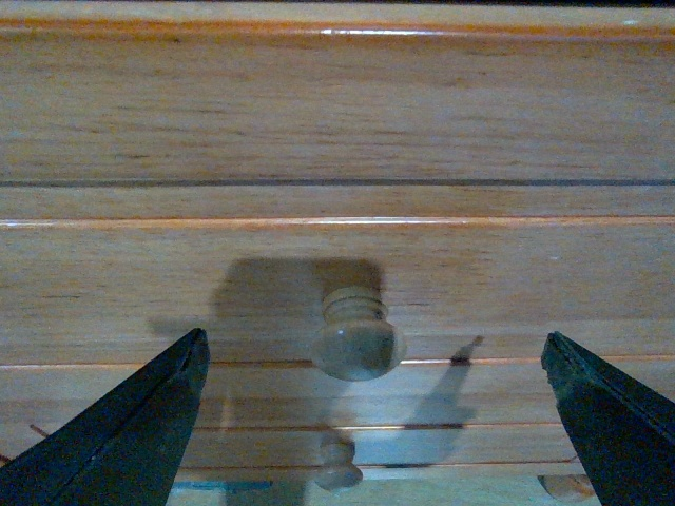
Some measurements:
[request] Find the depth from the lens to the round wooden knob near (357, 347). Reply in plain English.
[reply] The depth at the round wooden knob near (357, 347) is 0.102 m.
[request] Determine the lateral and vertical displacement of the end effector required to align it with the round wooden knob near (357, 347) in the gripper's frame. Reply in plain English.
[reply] The lateral and vertical move bringing the gripper in line with the round wooden knob near (357, 347) is 0.004 m left and 0.000 m up.
